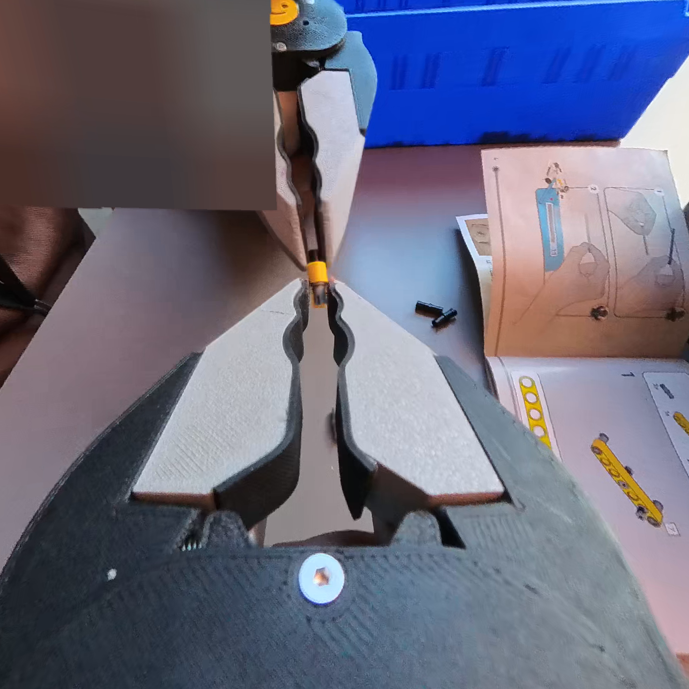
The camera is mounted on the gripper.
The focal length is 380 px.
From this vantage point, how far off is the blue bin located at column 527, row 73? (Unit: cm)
approximately 27.9 cm
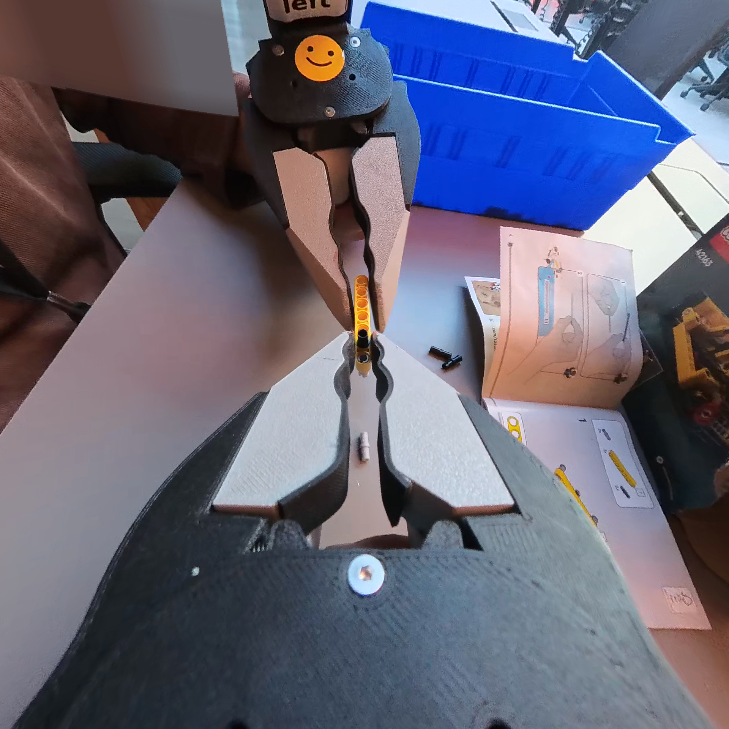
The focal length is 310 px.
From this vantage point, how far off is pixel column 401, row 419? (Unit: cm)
approximately 8.6 cm
